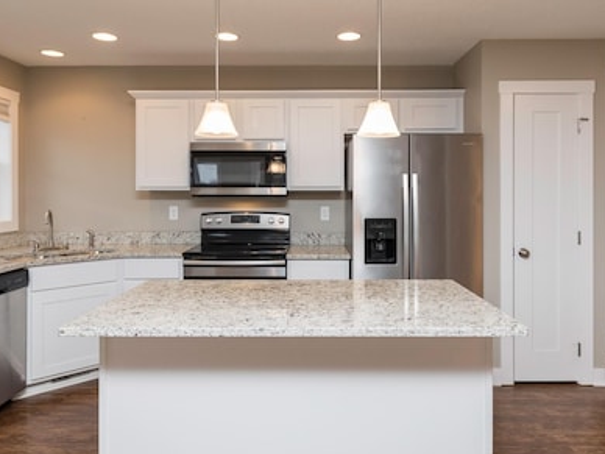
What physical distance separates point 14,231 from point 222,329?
11.8 ft

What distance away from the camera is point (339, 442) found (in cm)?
211

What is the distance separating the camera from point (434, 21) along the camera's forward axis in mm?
3589

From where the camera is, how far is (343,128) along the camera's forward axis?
14.7 feet

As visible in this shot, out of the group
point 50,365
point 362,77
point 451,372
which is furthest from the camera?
point 362,77

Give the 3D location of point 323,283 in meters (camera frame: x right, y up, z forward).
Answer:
(0.10, -0.27, 2.71)

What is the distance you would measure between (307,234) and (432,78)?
1679 millimetres

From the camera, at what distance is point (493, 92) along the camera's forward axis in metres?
4.00

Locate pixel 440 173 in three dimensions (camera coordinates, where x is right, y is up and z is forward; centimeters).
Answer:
(97, 37, 401)

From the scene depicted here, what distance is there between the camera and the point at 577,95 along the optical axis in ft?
13.0

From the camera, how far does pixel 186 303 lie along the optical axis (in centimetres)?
219

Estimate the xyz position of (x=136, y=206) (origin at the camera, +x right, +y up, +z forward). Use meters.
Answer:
(-1.41, 0.17, 4.90)

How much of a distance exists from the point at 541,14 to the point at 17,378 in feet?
12.9

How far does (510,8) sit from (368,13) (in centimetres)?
83

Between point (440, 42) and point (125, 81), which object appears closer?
point (440, 42)

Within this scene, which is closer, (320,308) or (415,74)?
(320,308)

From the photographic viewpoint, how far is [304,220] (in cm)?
486

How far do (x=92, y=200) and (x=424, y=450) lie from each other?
147 inches

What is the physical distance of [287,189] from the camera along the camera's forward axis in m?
4.49

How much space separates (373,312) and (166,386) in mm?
810

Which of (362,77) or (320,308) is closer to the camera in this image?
(320,308)

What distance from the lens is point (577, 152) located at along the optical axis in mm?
3974

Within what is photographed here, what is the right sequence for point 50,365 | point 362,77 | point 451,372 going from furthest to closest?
point 362,77, point 50,365, point 451,372
